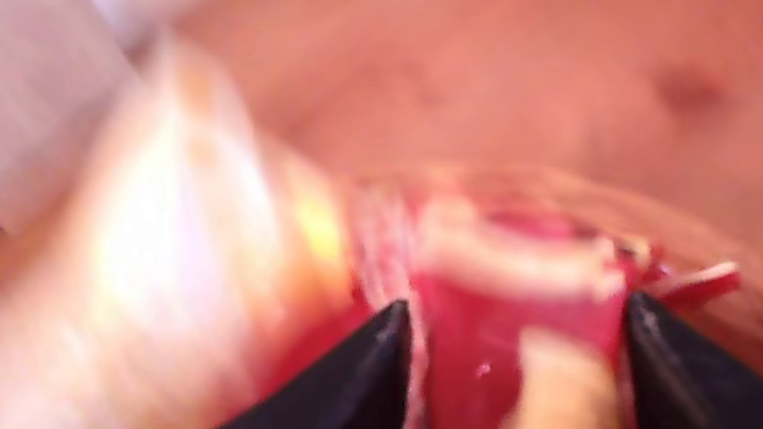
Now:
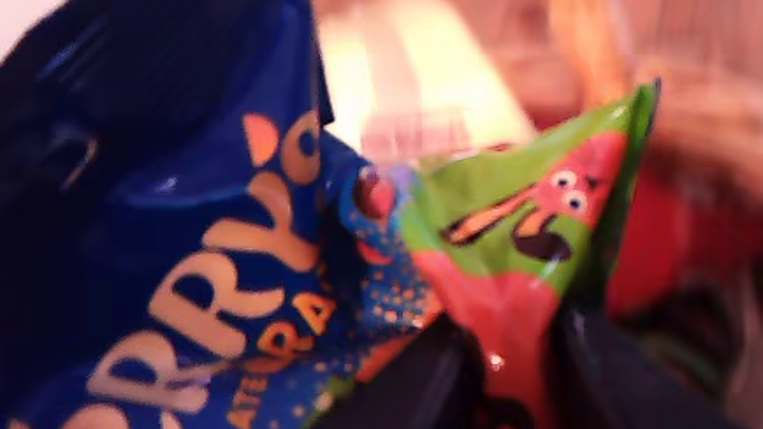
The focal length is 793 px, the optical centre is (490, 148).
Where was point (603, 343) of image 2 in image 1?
on the gripper
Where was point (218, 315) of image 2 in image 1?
out of view
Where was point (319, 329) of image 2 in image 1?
out of view
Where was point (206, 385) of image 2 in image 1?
out of view
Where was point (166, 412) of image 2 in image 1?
out of view
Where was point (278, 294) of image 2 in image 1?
out of view
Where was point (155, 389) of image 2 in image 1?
out of view
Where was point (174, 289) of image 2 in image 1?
out of view
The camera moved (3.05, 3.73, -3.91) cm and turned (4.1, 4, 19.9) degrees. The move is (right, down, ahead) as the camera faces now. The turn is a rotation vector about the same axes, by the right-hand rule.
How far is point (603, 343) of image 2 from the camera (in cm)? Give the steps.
Same point in image 1: it moves with the camera, so can't triangulate
Depth by eye ≈ 11.0 cm
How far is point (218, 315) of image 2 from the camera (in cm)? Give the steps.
Same point in image 1: out of view, so can't triangulate
Depth by eye ≈ 11.9 cm
